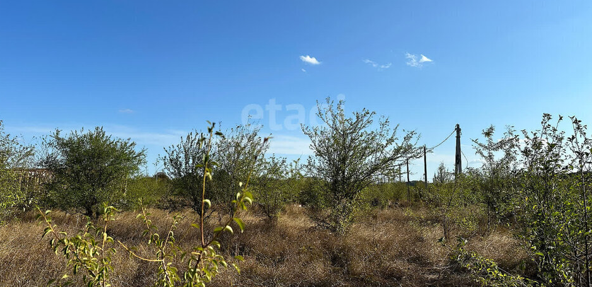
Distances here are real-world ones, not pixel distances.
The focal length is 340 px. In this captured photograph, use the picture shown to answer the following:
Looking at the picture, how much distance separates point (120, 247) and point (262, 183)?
4789 mm

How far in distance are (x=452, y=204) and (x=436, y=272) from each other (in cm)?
249

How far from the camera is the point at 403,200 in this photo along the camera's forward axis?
67.7ft

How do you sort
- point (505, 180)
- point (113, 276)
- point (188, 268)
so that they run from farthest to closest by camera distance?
point (505, 180)
point (113, 276)
point (188, 268)

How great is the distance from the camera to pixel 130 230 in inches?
380

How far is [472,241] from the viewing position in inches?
331

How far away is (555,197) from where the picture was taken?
388 cm

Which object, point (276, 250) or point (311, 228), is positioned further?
point (311, 228)

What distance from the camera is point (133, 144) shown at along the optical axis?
11291 millimetres

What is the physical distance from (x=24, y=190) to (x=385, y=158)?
1210 cm

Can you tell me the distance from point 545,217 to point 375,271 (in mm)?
3278

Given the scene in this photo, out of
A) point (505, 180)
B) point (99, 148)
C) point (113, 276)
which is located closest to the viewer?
point (113, 276)

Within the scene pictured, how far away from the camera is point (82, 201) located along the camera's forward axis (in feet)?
32.2

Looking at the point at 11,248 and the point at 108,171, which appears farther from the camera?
the point at 108,171

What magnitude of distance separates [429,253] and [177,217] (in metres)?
6.42

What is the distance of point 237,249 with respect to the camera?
7279mm

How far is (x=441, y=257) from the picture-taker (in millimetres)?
7097

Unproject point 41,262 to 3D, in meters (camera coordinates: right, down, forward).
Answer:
(-4.51, 2.10, 5.93)

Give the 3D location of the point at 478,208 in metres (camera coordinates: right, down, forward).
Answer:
(5.92, 2.11, 10.97)

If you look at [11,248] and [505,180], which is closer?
[11,248]

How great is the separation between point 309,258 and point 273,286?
156 cm

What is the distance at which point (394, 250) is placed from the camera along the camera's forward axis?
293 inches

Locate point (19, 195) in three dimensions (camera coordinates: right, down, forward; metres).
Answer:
(-5.92, 1.12, 7.17)
